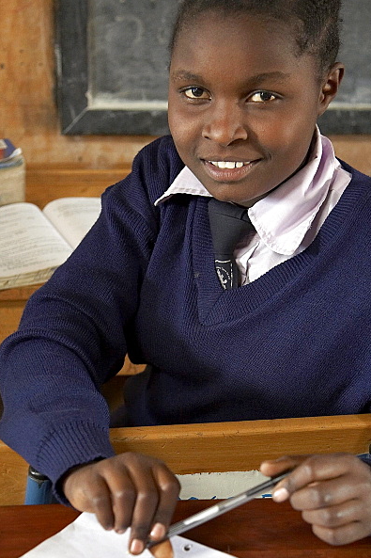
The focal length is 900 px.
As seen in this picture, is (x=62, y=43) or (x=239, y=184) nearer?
(x=239, y=184)

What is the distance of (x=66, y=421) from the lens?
897 millimetres

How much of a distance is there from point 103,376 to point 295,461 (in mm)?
415

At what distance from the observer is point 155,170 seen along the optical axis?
1221 millimetres

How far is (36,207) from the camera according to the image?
1958mm

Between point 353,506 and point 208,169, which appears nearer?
point 353,506

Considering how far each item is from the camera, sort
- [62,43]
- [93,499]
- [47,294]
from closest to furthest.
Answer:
[93,499] → [47,294] → [62,43]

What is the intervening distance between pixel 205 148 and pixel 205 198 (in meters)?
0.14

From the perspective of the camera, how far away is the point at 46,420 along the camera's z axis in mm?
907

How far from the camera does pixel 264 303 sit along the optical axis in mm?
1098

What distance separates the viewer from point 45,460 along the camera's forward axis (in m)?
0.87

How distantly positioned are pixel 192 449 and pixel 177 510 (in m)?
0.11

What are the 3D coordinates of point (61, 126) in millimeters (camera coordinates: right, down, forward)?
(-308, -378, 2242)

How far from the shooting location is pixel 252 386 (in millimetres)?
1126

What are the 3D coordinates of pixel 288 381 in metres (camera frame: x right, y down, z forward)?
(0.13, 0.13, 1.12)

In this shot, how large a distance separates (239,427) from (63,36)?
1.45m

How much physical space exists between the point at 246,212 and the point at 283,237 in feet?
0.22

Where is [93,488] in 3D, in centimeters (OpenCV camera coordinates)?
(-8, 19, 80)

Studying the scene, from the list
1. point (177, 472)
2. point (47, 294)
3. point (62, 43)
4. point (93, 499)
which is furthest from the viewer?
point (62, 43)

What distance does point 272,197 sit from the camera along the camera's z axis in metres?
1.10

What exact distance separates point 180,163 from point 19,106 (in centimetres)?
111

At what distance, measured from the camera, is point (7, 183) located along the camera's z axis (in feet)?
6.44

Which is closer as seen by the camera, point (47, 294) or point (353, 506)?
point (353, 506)
